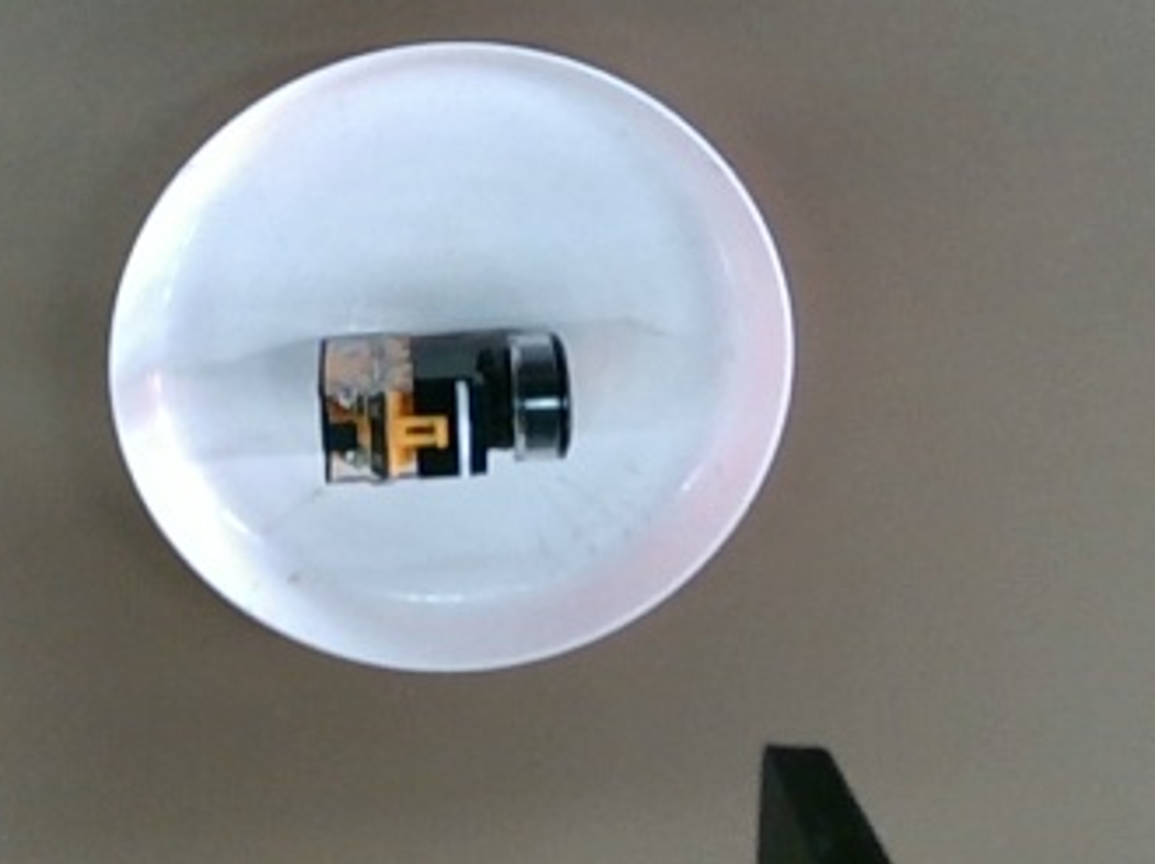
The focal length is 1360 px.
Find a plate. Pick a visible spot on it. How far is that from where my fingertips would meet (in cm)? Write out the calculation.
Where the fingertips would meet: pixel (374, 778), depth: about 16.4 cm
Plate: pixel (449, 183), depth: about 36.5 cm
Ahead = object depth - fingertip depth = 36.5 - 16.4 = 20.1 cm
Right of the fingertips: about 0.7 cm
Down from the fingertips: about -8.7 cm
Straight-line distance = sqrt(ahead^2 + right^2 + down^2) = sqrt(20.1^2 + 0.7^2 + (-8.7)^2) = 21.9 cm
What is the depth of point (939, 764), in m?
0.445
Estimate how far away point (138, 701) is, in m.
0.416
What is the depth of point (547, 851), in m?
0.446
